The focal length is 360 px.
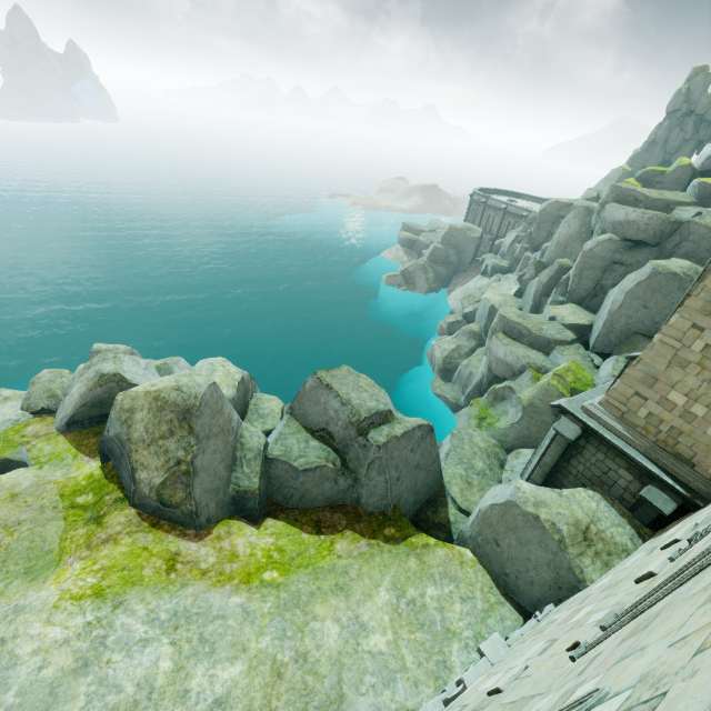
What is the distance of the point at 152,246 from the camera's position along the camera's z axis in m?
66.9

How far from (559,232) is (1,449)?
122 feet

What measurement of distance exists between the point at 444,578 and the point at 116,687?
10.5m

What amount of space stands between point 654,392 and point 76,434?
76.3 feet

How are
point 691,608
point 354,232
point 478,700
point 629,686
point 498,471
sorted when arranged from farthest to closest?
point 354,232 > point 498,471 > point 478,700 > point 691,608 > point 629,686

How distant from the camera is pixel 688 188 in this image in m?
29.5

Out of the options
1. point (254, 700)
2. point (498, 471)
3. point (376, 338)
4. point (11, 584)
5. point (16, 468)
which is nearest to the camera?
point (254, 700)

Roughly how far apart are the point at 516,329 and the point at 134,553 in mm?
23703

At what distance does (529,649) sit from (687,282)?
21153mm

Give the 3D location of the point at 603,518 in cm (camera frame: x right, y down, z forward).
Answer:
(888, 582, 1272)

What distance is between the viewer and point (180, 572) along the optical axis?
35.6 ft

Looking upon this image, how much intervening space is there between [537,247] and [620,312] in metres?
19.5

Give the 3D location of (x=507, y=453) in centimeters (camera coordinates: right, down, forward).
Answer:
(906, 587, 2123)

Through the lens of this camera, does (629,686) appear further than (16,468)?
No

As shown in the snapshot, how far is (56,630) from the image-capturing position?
8.83 m

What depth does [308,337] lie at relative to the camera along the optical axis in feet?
198

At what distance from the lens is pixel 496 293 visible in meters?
37.6

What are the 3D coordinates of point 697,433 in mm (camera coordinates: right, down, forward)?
(11329, 2597, 11789)

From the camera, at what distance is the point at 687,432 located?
39.4 feet

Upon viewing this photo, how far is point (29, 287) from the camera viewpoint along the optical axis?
57.4 m

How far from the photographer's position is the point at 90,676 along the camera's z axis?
825 centimetres

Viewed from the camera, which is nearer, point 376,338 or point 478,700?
point 478,700

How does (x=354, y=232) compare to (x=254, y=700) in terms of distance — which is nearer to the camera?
(x=254, y=700)
